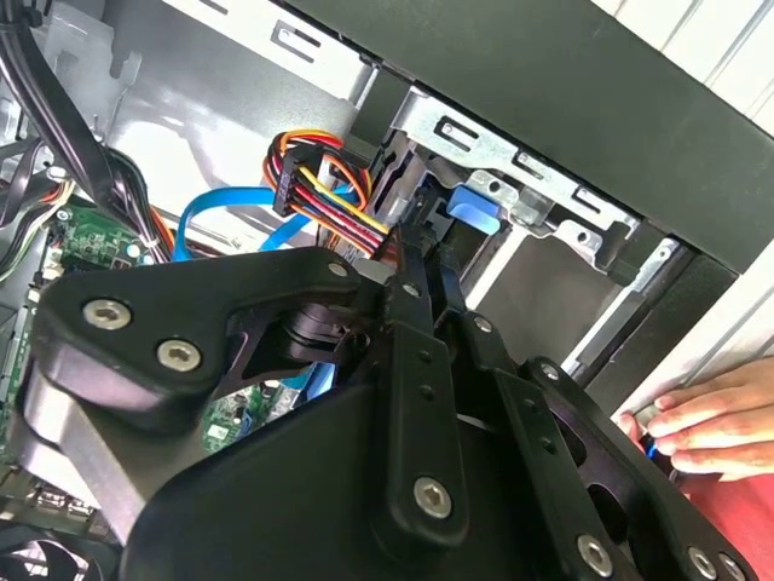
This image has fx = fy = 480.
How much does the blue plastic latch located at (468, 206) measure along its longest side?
0.017 m
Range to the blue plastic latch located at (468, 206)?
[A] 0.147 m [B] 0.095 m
[A]
